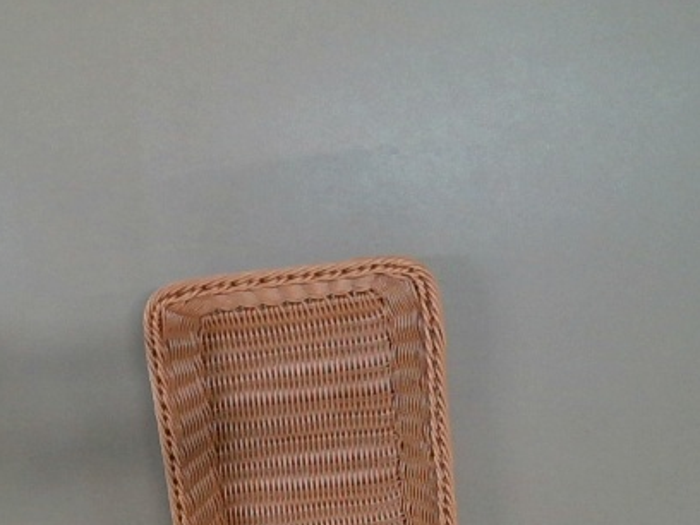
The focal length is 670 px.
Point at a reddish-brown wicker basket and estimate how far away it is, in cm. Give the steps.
Position in the image: (299, 390)
Edge pixels: (166, 474), (448, 442)
Size in the image = √((448 − 166)² + (474 − 442)²) = 284 px
Real size ≈ 24.1 cm
Distance from the camera = focal length × real size / size in the image = 670 × 24.1 / 284 = 56.9 cm
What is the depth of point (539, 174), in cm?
56.5
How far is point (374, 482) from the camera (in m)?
0.62
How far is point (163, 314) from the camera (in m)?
0.56
